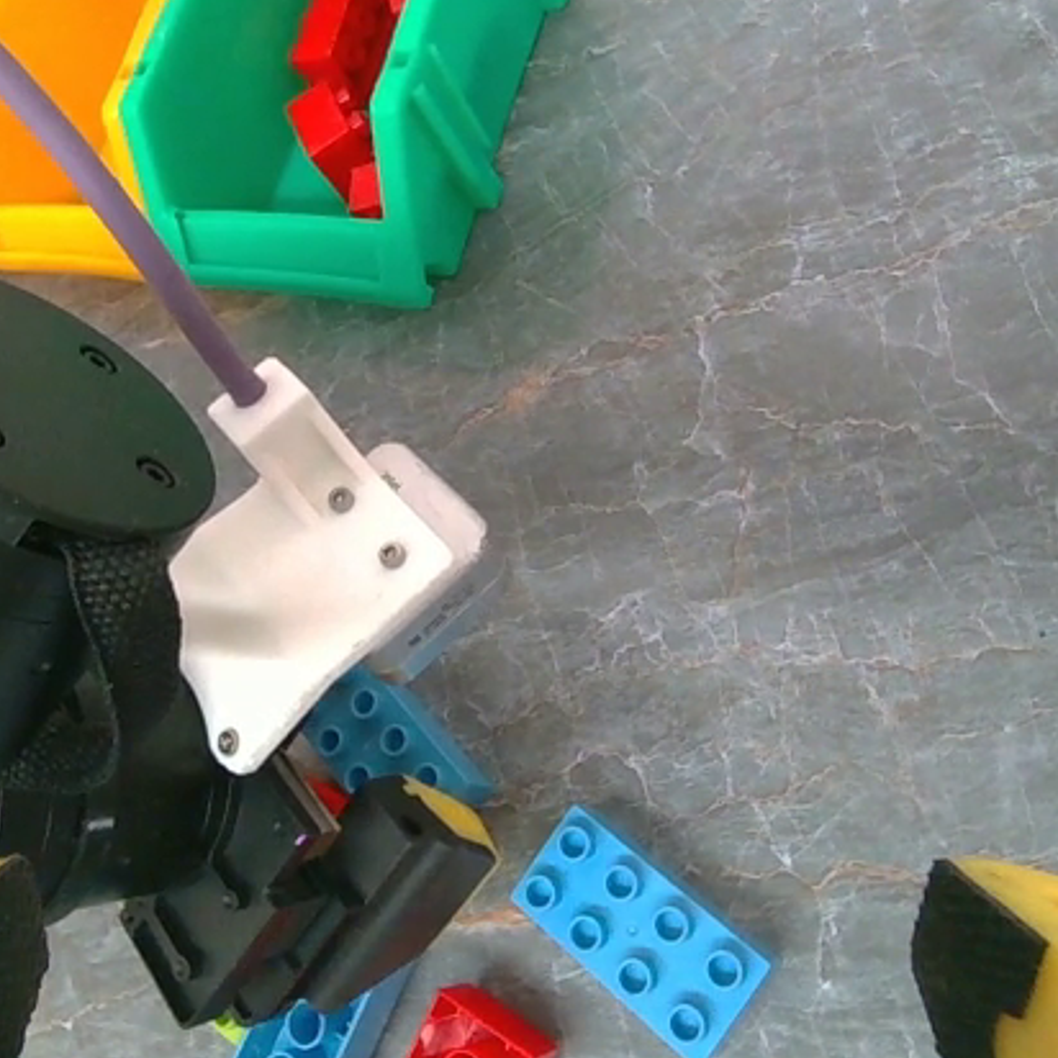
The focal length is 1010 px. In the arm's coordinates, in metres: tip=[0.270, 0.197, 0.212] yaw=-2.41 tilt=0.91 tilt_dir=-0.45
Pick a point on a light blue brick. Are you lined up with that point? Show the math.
Light blue brick: pixel (368, 728)
Spot straight below the gripper: (812, 909)
Error right in the image ≈ -0.121 m
Error up in the image ≈ 0.052 m
Image right, in the arm's axes = (cos(yaw), sin(yaw)) = (cos(-2.41), sin(-2.41)) = (-0.744, -0.668)
Image up, in the arm's axes = (-sin(yaw), cos(yaw)) = (0.668, -0.744)
Move = error right · image right + error up · image up = -0.121 · (-0.744, -0.668) + 0.052 · (0.668, -0.744) = (0.125, 0.042) m
Goal = tip + move = (0.270, 0.197) + (0.125, 0.042) = (0.395, 0.239) m
Distance to move = √(0.125² + 0.042²) = 0.132 m
Lined up (within 0.02 m)? 0.132 ≥ 0.02, so no
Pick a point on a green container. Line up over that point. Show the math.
Green container: pixel (448, 62)
Spot straight below the gripper: (812, 909)
Error right in the image ≈ -0.075 m
Error up in the image ≈ 0.259 m
Image right, in the arm's axes = (cos(yaw), sin(yaw)) = (cos(-2.41), sin(-2.41)) = (-0.744, -0.668)
Image up, in the arm's axes = (-sin(yaw), cos(yaw)) = (0.668, -0.744)
Move = error right · image right + error up · image up = -0.075 · (-0.744, -0.668) + 0.259 · (0.668, -0.744) = (0.229, -0.143) m
Goal = tip + move = (0.270, 0.197) + (0.229, -0.143) = (0.499, 0.054) m
Distance to move = √(0.229² + (-0.143)²) = 0.270 m
Lined up to begin with (within 0.02 m)? 0.270 ≥ 0.02, so no
